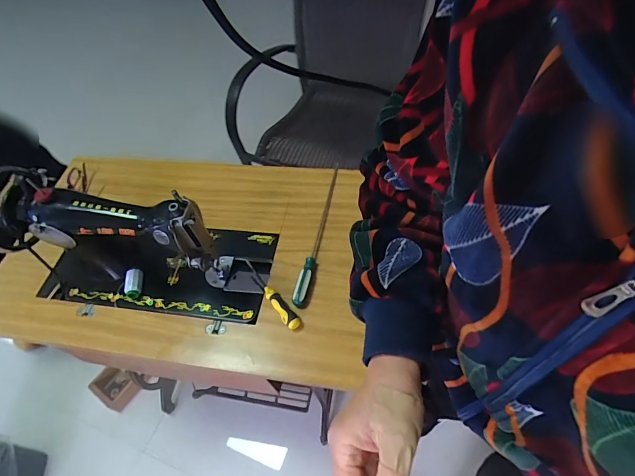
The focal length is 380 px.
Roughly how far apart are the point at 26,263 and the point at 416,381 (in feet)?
2.531

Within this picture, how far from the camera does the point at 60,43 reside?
3.167 ft

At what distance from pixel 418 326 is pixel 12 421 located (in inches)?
62.82

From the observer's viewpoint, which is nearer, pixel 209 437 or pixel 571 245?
pixel 571 245

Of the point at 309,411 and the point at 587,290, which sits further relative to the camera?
the point at 309,411

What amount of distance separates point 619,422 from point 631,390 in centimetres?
2.6

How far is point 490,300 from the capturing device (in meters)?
0.258

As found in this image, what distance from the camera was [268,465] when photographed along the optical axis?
1.151 m

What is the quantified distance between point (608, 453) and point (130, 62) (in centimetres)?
121.6

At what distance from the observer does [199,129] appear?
4.579 feet

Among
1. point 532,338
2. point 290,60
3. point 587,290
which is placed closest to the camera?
point 587,290

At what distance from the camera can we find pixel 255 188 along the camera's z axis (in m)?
0.793

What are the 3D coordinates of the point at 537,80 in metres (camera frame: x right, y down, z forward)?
(0.112, -0.080, 0.195)

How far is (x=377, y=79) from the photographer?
4.605 feet

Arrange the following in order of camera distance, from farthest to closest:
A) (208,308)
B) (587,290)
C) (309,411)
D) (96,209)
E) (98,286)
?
1. (309,411)
2. (98,286)
3. (208,308)
4. (96,209)
5. (587,290)

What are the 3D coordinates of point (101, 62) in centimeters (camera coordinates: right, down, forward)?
(-58.0, -47.0, 102.9)

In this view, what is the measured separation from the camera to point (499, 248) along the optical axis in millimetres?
238

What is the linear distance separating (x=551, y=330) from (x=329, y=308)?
420 mm

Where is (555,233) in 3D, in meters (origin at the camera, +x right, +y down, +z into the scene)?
(0.126, -0.003, 0.203)

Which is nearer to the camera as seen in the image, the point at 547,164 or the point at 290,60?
the point at 547,164

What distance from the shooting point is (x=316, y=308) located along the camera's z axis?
627 mm

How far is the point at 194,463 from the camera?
1.193m
